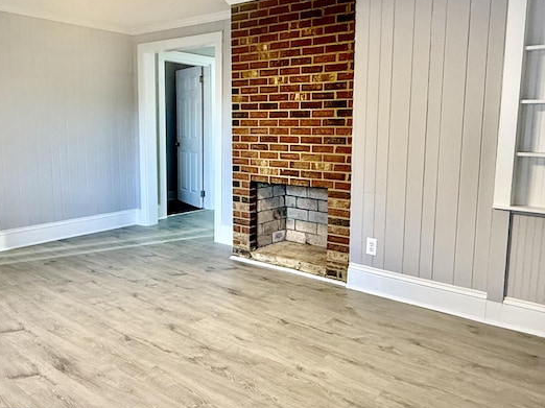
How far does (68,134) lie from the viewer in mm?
4681

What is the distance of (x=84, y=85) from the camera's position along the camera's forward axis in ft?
15.6

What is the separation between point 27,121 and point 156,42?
1611 mm

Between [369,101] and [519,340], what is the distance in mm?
1787

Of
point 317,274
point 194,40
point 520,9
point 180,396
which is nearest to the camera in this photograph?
point 180,396

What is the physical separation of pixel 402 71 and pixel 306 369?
2.03 m

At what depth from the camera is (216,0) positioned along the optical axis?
3.86 meters

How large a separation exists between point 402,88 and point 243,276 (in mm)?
1897

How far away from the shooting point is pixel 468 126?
2.84m

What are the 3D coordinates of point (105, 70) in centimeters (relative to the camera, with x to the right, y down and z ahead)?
(-188, -151, 494)

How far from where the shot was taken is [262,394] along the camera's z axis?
2080 mm

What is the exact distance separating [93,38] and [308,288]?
3.57 metres

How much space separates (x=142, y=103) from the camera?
523 centimetres

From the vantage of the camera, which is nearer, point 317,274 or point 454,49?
point 454,49

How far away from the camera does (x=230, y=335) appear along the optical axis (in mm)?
2647

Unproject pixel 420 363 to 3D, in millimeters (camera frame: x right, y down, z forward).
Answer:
(769, 831, 2385)

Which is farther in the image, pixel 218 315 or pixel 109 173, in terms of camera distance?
pixel 109 173

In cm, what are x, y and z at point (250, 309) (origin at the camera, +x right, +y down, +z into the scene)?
(-15, 71, 303)

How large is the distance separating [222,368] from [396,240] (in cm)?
158

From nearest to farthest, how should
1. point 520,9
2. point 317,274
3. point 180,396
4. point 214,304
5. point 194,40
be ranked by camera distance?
point 180,396, point 520,9, point 214,304, point 317,274, point 194,40

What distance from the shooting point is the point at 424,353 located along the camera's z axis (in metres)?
2.50

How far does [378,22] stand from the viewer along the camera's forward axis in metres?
3.10

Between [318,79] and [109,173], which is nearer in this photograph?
[318,79]
